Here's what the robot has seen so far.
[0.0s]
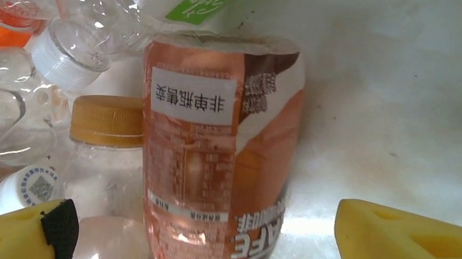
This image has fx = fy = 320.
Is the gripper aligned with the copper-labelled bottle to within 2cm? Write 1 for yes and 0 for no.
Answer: 1
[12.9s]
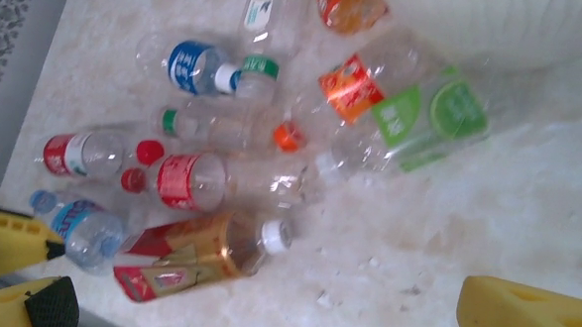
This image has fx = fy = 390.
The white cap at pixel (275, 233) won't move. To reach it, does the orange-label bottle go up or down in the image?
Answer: down
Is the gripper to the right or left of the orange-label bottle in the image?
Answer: left
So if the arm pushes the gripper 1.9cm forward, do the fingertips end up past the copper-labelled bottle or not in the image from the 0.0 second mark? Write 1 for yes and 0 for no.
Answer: 1
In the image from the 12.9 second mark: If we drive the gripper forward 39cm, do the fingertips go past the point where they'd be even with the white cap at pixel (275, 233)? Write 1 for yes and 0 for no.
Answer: 1
